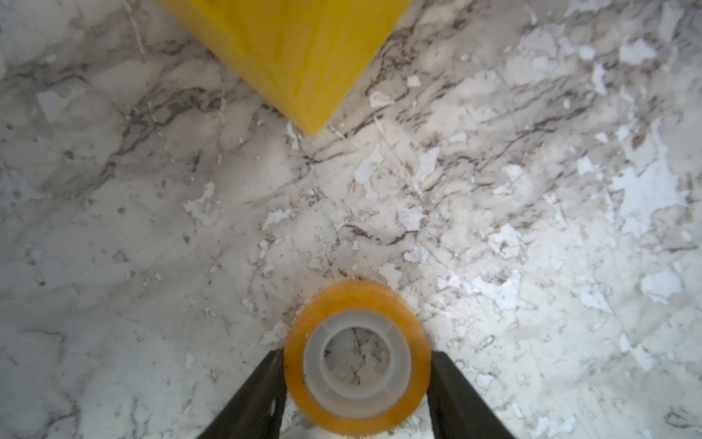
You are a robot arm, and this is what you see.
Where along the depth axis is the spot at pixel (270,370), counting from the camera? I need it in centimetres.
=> 8.2
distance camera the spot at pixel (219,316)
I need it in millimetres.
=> 95
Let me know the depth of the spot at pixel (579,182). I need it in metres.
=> 0.091
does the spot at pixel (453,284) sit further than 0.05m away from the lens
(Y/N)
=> Y.
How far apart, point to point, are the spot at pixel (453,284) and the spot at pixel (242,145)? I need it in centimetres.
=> 9.2
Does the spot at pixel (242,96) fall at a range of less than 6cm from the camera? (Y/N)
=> N.
